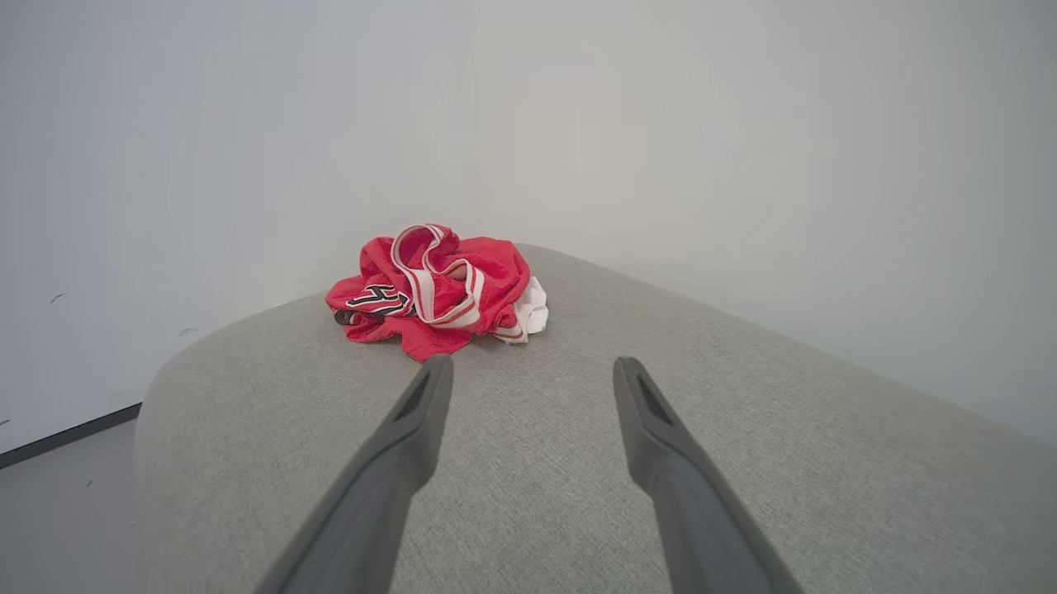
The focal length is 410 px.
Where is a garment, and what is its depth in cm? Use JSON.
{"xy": [442, 289], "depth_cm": 38.1}
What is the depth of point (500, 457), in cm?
25.3
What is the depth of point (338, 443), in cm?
27.8
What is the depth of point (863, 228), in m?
0.452
